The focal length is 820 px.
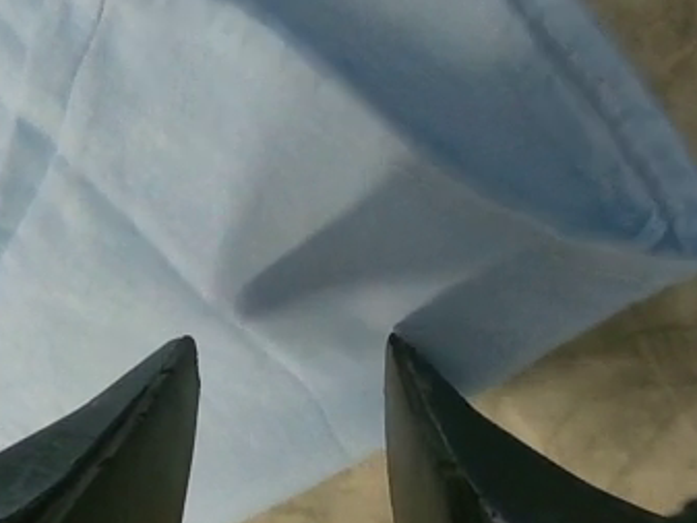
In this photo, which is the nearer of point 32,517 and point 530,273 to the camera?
point 32,517

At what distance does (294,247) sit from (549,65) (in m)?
0.056

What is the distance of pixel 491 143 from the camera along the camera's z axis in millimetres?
121

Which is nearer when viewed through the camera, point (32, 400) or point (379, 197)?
point (379, 197)

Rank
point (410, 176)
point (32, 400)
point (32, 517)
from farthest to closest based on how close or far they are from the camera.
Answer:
1. point (32, 400)
2. point (410, 176)
3. point (32, 517)

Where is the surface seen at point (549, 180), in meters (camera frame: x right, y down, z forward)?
(0.029, -0.012, 0.120)

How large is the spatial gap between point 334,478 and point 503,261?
0.239ft

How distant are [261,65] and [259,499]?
108mm

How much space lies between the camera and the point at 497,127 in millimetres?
119

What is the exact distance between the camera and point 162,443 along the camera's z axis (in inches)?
4.73

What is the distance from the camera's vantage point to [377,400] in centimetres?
15.9

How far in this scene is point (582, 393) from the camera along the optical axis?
0.139 meters

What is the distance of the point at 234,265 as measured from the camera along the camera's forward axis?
15.5 cm

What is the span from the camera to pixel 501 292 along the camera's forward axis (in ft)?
0.440

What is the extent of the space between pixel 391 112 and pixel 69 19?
2.46 inches

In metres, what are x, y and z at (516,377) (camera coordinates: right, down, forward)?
(0.029, 0.020, 0.143)

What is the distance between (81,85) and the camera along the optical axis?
0.488ft

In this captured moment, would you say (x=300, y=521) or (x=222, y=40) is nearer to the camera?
(x=222, y=40)

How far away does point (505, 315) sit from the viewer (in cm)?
13.6

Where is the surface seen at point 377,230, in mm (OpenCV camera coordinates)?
(5, -5, 137)

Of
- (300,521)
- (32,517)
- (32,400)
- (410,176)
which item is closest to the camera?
(32,517)

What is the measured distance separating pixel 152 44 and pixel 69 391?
0.103 meters

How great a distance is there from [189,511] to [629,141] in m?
0.147
